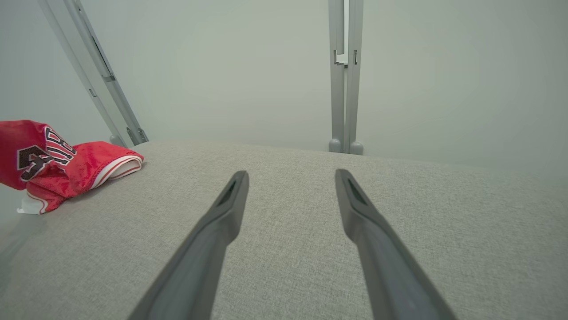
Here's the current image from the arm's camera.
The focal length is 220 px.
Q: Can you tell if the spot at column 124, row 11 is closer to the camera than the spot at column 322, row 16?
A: No
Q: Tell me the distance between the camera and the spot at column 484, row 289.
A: 18.3 cm.
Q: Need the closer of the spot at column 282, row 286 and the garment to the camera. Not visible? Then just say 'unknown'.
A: The spot at column 282, row 286, it seems.
